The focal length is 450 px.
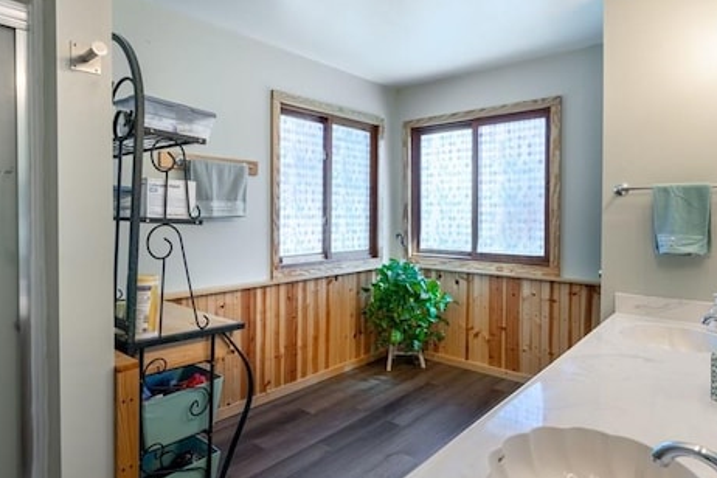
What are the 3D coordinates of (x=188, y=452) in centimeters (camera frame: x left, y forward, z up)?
(68, 179, -85)

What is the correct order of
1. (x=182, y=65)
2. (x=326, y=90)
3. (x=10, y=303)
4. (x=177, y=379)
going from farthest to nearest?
(x=326, y=90), (x=182, y=65), (x=177, y=379), (x=10, y=303)

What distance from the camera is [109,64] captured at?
1288mm

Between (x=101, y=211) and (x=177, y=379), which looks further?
(x=177, y=379)

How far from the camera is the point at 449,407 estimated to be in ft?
10.7

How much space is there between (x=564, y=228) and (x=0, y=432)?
3.47 metres

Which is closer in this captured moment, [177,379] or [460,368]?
[177,379]

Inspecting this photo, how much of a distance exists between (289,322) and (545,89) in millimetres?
2606

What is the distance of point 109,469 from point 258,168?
210cm

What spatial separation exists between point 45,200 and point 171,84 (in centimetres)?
153

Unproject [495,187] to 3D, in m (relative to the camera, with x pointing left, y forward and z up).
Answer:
(-1.11, 3.86, 0.44)

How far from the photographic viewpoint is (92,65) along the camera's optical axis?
4.05ft

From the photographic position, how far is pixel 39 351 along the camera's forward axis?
1.28 meters

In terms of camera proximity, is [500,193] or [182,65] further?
[500,193]

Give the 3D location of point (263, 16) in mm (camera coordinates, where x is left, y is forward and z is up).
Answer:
(584, 2641, 1353)

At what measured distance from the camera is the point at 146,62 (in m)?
2.41

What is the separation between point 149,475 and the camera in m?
1.56

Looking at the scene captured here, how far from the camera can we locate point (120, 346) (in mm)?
1445

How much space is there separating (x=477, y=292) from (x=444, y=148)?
1.29 metres

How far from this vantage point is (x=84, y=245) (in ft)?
4.12

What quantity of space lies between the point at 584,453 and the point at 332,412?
2128mm

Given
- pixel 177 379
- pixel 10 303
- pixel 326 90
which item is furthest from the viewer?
pixel 326 90

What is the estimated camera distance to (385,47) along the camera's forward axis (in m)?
3.24
